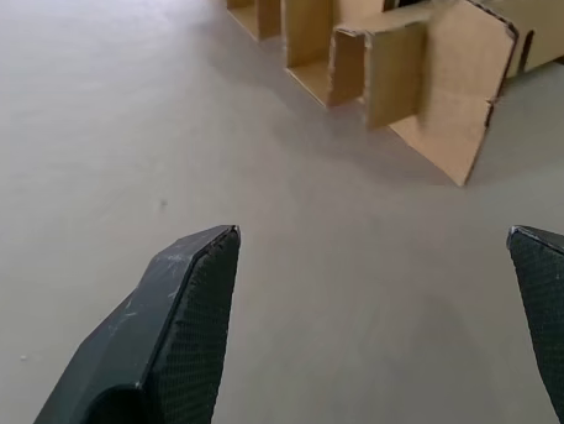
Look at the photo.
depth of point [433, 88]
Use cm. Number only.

13.3

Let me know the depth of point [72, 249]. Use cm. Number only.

12.4

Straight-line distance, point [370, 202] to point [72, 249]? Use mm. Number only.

78

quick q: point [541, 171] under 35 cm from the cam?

Yes

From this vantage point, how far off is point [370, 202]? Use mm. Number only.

136

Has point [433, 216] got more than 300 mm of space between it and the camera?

No

